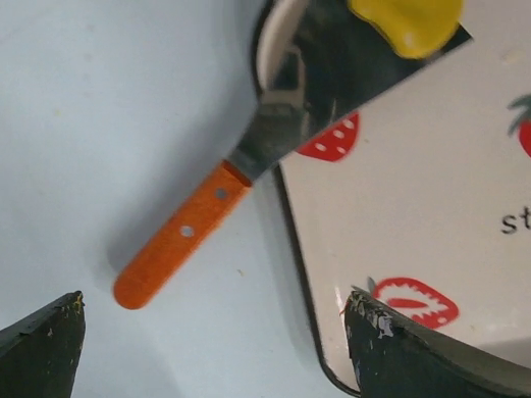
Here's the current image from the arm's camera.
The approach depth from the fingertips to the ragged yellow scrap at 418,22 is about 12.9 cm.
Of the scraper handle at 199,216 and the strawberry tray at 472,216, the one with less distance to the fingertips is the scraper handle.
